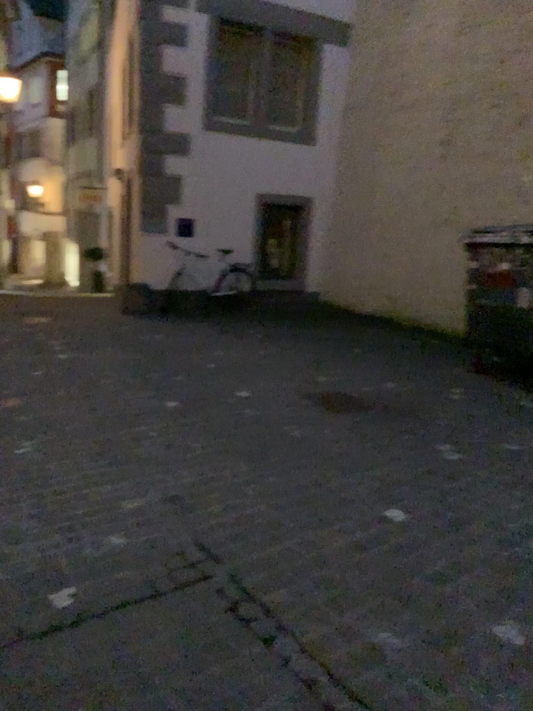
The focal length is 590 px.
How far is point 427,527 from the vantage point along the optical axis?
268 cm

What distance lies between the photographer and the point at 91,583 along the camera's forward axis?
221 centimetres

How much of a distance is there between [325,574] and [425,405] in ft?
7.57

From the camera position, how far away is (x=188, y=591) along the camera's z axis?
2.21m

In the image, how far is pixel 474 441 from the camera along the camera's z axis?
367 cm

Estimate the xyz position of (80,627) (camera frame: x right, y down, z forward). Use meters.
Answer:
(-0.61, 0.92, 1.96)

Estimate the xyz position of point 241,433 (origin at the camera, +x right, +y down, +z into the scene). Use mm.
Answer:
(-154, 551, 3826)

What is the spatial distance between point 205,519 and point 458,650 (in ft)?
4.05

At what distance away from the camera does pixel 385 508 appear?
113 inches

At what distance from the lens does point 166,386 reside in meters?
4.85

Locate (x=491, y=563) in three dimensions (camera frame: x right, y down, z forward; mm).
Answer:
(916, 876, 2410)

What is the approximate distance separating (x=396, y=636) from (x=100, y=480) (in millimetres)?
1716

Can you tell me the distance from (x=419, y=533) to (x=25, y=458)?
7.00ft

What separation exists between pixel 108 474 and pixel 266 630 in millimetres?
1440

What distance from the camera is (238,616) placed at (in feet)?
6.86

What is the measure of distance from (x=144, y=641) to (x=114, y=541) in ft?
2.16

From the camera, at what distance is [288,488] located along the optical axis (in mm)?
3059

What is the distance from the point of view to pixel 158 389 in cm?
477
